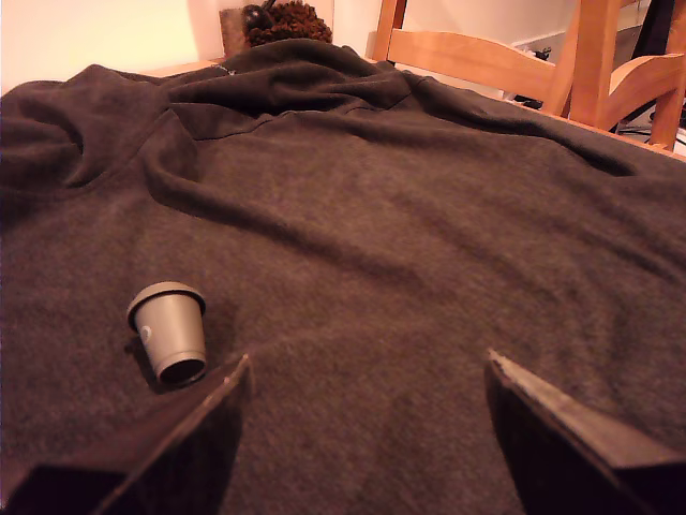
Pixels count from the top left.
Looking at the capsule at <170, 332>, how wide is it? Roughly 0.029m.
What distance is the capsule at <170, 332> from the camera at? Roughly 0.219m.
